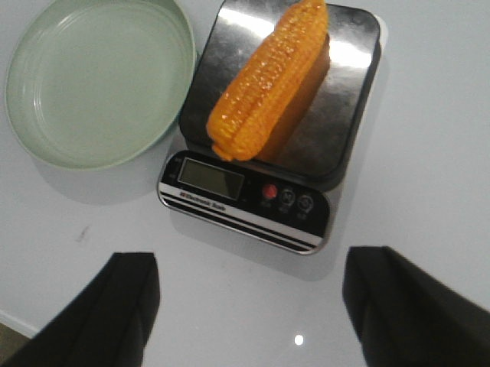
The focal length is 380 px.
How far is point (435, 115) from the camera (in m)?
0.306
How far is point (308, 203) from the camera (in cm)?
28.6
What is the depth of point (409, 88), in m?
0.316
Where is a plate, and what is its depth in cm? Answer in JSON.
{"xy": [101, 70], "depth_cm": 38.0}
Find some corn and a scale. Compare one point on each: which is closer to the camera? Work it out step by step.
Corn: pixel (243, 118), depth ≈ 25.8 cm
Scale: pixel (278, 198), depth ≈ 29.3 cm
Comparison: 25.8 < 29.3
Closer to the camera: corn
